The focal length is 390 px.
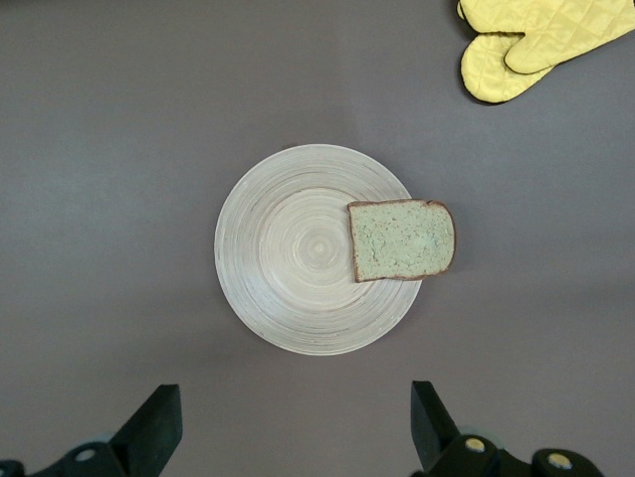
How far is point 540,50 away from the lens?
527 millimetres

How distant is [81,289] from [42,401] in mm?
197

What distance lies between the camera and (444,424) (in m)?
0.115

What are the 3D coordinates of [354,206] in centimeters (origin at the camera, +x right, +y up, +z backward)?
(5.2, 4.5, -55.0)

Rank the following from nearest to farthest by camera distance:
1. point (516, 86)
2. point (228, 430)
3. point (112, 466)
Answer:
point (112, 466) < point (516, 86) < point (228, 430)

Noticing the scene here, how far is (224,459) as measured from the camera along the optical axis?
0.619 m

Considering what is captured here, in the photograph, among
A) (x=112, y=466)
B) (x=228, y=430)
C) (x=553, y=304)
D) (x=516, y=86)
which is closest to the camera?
(x=112, y=466)

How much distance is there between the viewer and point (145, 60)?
57.9 centimetres

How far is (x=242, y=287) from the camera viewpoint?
0.571 meters

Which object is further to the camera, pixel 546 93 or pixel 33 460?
pixel 33 460

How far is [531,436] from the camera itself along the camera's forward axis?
0.592 meters

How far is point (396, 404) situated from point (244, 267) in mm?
317

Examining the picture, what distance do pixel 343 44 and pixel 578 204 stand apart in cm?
41.6

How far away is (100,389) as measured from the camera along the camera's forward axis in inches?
24.41

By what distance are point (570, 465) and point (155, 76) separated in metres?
0.646

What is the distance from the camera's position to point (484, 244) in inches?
22.67

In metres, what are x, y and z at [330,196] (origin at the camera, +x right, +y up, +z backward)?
(0.018, 0.061, -0.569)

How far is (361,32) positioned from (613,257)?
49.6cm

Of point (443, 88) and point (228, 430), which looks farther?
point (228, 430)

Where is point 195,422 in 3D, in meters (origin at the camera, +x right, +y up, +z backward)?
(-0.195, -0.293, -0.617)

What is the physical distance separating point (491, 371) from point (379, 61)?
0.494 m

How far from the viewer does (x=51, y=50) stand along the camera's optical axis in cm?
58.5

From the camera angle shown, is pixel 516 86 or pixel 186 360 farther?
pixel 186 360
